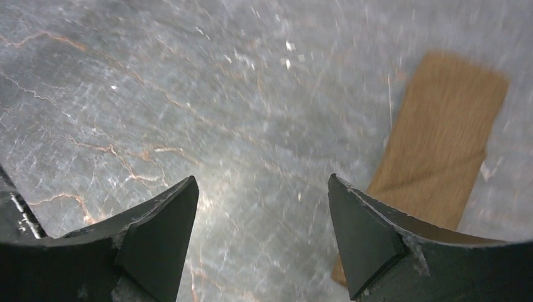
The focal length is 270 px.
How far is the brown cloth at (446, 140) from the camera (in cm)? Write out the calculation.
Physical span ≈ 8.5 cm
Opposite edges: (397, 121), (485, 155)
Span in pixels = sqrt((485 - 397)^2 + (155 - 121)^2) = 94 px
Distance from the camera = focal length * physical span / span in pixels = 270 * 8.5 / 94 = 24.4 cm
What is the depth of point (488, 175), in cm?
26.6
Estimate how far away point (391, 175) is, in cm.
25.2
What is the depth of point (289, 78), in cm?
31.9
